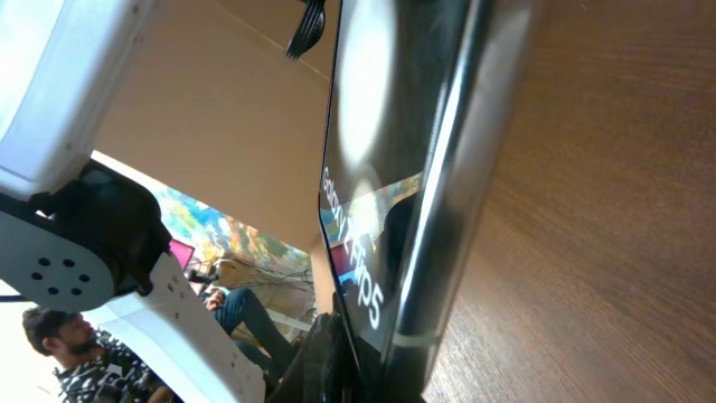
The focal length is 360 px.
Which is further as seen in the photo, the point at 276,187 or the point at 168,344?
the point at 276,187

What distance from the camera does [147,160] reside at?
815 mm

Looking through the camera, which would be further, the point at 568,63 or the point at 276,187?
the point at 276,187

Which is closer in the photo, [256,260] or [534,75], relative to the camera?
[534,75]

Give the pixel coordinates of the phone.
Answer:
(392, 190)

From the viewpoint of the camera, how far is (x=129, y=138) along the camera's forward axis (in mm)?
791

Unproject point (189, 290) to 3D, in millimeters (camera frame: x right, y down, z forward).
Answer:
(-148, 81, 325)

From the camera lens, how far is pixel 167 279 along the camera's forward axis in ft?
0.974

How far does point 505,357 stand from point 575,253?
0.366 feet

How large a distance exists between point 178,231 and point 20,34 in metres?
2.697

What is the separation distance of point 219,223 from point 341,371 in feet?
9.340

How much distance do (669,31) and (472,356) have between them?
358mm

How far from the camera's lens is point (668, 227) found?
0.262 metres

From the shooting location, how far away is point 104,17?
0.187m

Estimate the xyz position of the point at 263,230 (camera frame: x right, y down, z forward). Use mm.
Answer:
(-232, 75, 925)

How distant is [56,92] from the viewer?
0.198 m

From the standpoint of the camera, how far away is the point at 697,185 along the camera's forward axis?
0.847 ft

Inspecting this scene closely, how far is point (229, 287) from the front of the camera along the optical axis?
8.380ft
